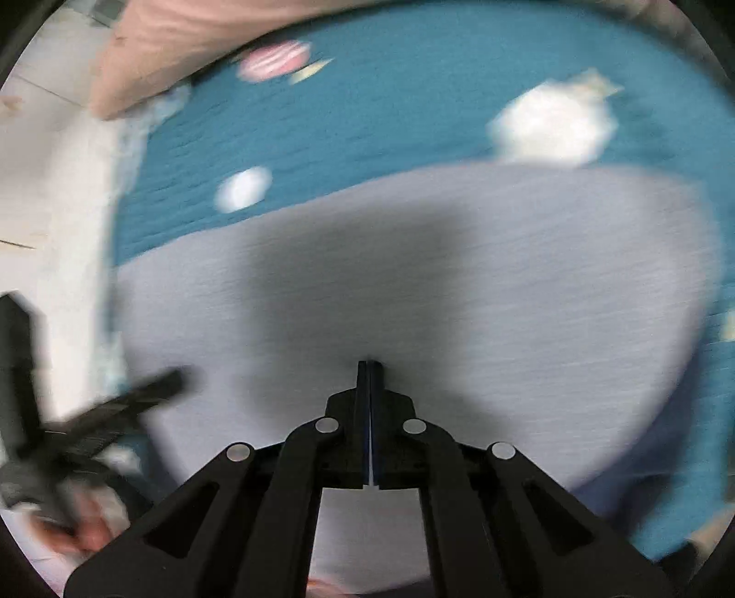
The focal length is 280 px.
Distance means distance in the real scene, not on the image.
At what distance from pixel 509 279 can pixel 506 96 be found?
121 mm

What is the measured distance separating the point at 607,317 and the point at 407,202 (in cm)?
12.3

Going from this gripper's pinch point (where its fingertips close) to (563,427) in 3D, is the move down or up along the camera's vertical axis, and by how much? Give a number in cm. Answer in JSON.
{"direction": "down", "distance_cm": 2.6}

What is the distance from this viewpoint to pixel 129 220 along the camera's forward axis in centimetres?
25.9

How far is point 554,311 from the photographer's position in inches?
4.57

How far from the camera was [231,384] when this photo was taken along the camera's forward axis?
174 millimetres

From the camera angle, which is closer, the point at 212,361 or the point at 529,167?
the point at 529,167

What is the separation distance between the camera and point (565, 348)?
0.368ft

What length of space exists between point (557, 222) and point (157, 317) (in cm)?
30.8

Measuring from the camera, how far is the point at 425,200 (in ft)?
0.467

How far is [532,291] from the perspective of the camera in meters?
0.121

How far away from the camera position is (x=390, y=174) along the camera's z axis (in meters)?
0.150

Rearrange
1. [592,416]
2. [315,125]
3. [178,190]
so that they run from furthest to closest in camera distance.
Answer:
1. [178,190]
2. [315,125]
3. [592,416]

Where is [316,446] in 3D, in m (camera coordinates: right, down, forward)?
(-0.014, 0.040, 0.070)

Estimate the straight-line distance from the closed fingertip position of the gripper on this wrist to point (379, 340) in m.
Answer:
0.024

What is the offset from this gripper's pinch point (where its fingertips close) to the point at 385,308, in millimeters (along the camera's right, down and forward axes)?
(9, -33, 15)

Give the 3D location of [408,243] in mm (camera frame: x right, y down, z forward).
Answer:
(21, -30, 144)

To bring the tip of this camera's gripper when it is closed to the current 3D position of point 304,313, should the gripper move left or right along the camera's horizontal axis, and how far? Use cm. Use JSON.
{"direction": "left", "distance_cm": 3.6}

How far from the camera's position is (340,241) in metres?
0.156

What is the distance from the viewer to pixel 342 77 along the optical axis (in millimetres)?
169

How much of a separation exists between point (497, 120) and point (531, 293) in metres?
0.104

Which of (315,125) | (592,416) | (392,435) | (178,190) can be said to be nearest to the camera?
(392,435)

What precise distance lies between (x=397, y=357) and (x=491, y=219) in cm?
8.5

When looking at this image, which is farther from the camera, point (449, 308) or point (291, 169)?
point (291, 169)

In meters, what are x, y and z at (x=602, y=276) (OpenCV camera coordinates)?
(0.120, -0.013, 0.107)

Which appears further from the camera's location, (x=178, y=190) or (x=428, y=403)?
(x=178, y=190)

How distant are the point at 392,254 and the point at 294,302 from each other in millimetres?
63
